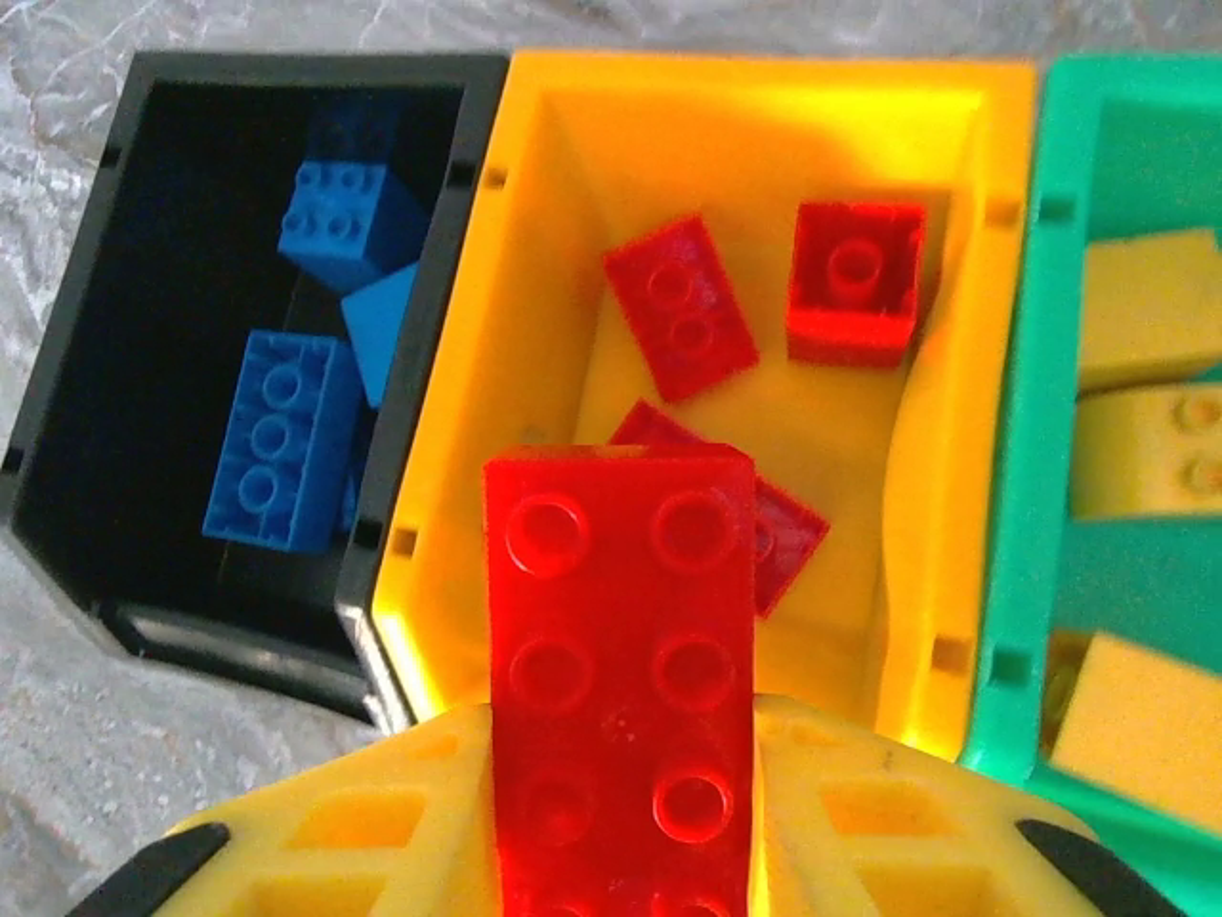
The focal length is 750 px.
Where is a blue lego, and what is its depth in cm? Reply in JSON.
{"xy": [287, 453], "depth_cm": 22.6}
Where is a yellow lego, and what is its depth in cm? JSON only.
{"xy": [1148, 444], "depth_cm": 18.6}
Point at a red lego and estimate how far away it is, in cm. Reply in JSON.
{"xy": [617, 545], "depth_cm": 8.1}
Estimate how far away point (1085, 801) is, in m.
0.174
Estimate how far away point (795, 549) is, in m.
0.197
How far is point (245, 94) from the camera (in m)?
0.211
